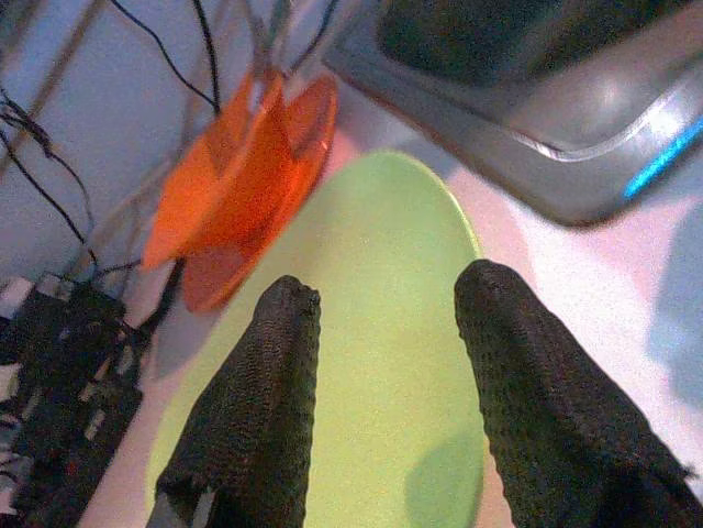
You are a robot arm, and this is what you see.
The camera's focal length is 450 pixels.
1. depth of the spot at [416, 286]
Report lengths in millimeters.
190mm.
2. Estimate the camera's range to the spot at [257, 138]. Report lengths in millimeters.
292mm.
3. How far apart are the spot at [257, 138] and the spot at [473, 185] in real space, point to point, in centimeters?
15.6cm.
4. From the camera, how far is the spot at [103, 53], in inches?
18.4in.
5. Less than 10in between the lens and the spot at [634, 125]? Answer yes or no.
Yes.
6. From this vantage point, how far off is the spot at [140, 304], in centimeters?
54.8cm.
